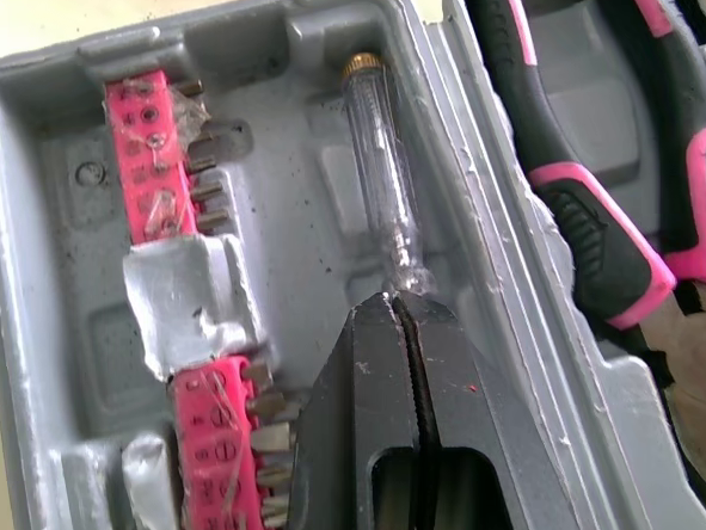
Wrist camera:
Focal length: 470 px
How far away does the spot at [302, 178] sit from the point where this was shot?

Approximately 0.124 meters.

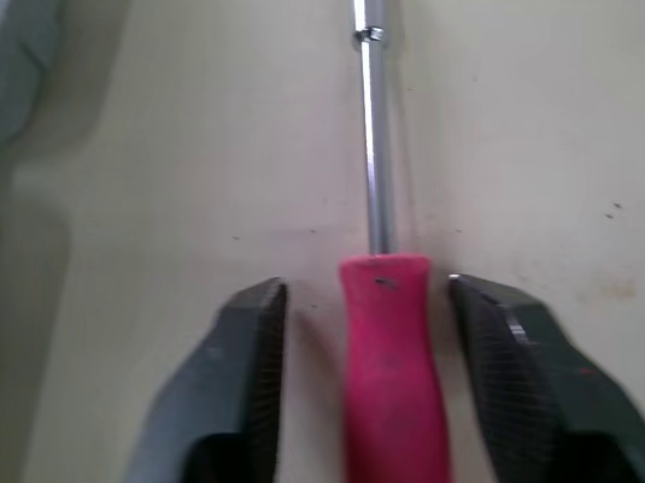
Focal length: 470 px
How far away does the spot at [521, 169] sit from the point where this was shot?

Approximately 0.117 meters.

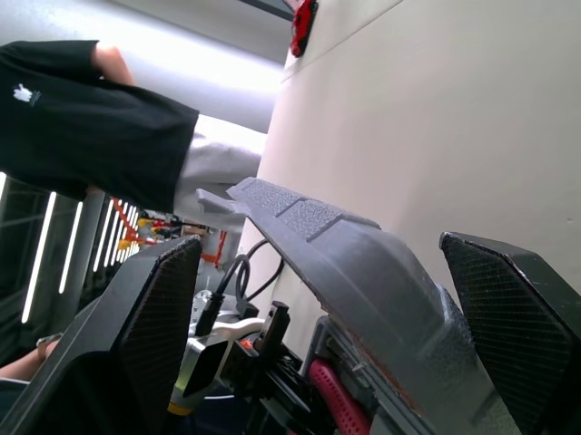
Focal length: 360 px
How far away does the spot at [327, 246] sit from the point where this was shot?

Approximately 0.085 meters.

